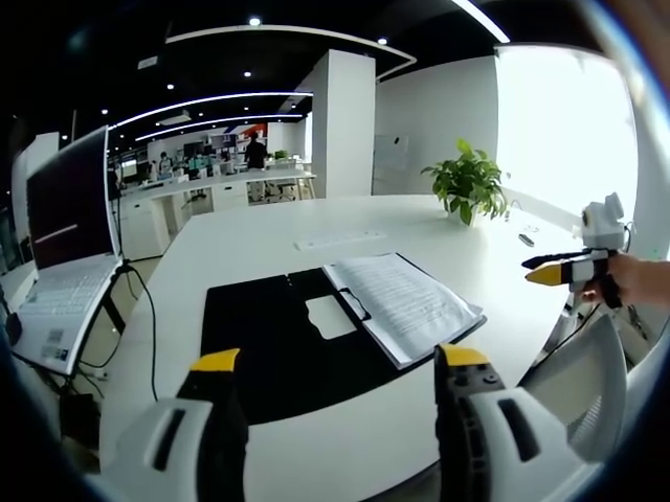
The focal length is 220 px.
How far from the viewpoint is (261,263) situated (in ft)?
1.78

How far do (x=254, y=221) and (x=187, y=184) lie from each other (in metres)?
2.34

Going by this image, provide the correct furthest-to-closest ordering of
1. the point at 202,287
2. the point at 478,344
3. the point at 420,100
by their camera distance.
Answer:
the point at 420,100 → the point at 202,287 → the point at 478,344

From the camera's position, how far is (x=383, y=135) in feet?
10.98

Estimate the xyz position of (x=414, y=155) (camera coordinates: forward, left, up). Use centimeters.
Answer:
(297.3, -115.2, 144.4)

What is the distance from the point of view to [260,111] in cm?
554.6

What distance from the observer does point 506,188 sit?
5.968ft

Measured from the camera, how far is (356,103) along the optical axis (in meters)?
2.56

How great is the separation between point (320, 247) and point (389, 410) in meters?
0.48

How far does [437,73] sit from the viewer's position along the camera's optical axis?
2.25 metres

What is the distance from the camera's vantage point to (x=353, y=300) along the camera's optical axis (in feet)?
1.31

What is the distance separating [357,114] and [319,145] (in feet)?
2.31

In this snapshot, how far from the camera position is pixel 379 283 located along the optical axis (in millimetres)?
446

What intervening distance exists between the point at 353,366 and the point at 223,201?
92.24 inches

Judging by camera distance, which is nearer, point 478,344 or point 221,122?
point 478,344

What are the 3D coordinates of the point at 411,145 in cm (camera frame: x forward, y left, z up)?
(298.6, -114.1, 161.4)

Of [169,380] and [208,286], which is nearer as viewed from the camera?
[169,380]

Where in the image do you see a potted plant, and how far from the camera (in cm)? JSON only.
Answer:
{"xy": [468, 182], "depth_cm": 75.3}
